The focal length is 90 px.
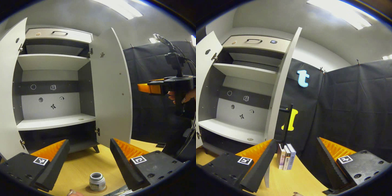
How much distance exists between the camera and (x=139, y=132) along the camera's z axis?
1022 mm

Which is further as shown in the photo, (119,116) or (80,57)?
(80,57)

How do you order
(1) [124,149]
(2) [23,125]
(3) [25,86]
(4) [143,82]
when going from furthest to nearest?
1. (4) [143,82]
2. (3) [25,86]
3. (2) [23,125]
4. (1) [124,149]

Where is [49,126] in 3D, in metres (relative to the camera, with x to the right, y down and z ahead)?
(-0.237, 0.161, 0.361)

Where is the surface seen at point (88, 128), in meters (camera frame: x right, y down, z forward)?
(-0.064, 0.263, 0.612)

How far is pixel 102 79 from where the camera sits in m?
0.457

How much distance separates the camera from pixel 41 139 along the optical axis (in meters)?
0.503

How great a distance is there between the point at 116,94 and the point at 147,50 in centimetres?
110.6

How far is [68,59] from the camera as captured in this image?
0.499m

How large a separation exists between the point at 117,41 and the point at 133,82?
2.791ft

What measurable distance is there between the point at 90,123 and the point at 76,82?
0.405m

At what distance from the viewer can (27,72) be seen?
49.7 cm

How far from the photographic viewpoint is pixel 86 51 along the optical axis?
1.913ft

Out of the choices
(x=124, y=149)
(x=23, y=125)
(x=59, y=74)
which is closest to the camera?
(x=124, y=149)

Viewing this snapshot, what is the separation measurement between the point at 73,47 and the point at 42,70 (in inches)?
13.18

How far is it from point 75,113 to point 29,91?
43.2cm

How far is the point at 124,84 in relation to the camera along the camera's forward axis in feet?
1.124

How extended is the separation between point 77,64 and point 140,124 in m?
1.077

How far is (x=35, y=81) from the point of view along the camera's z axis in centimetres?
53.5

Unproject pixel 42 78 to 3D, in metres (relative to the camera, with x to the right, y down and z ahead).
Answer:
(-0.433, -0.178, 0.568)

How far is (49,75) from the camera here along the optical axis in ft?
1.982

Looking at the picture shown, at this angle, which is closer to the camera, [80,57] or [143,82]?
[80,57]
